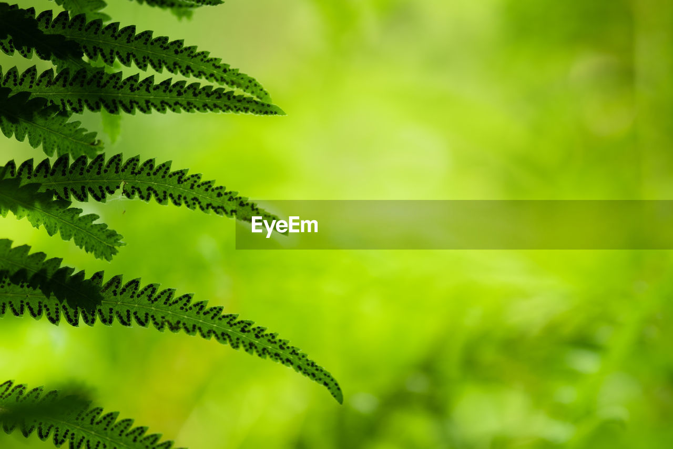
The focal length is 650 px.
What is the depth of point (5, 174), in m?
0.158
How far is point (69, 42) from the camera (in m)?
0.161
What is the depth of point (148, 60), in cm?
16.7
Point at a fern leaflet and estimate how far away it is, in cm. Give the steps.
Position in the image: (144, 51)
Edges: (26, 12), (268, 93)
Apparent span = sqrt((268 - 26)**2 + (93 - 12)**2) = 255 px
Actual span ~ 6.5 cm
Depth = focal length * actual span / apparent span = 650 * 6.5 / 255 = 16.6 cm
